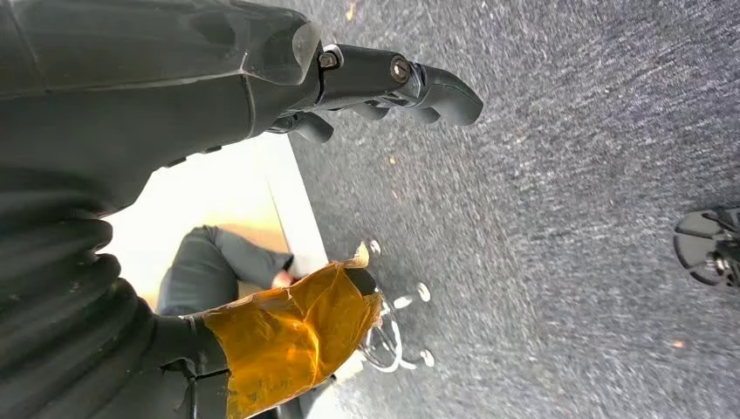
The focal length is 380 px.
In this photo, of pixel 633,205 and pixel 715,228, the one closer to the camera is pixel 715,228.
Pixel 643,28 is at a depth of 40 cm.
Pixel 618,46 appears at a camera distance of 42 cm.
The distance from pixel 715,228 to pixel 633,205 is 8 cm.
Between pixel 618,46 and pixel 582,238, the distance is 24 cm.
Pixel 691,242 has a depth from the camera of 41 cm.
Ranking pixel 638,96 and pixel 582,238 by depth, the farther comes out as pixel 582,238.
